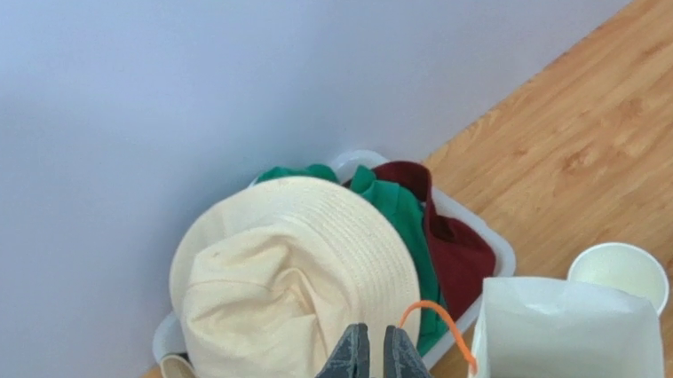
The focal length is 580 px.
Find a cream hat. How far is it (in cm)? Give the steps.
Pixel: (294, 265)
Opposite edges: (186, 347), (383, 216)
Apparent size = sqrt((383 - 186)^2 + (347 - 216)^2) = 237 px
Actual size ≈ 21.2 cm
Distance from the camera = focal length * actual size / apparent size = 580 * 21.2 / 237 = 51.9 cm
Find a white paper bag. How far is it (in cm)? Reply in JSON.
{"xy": [566, 332], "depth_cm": 44.7}
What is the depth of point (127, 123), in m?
0.509
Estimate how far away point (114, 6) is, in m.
0.440
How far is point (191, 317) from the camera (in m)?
0.479
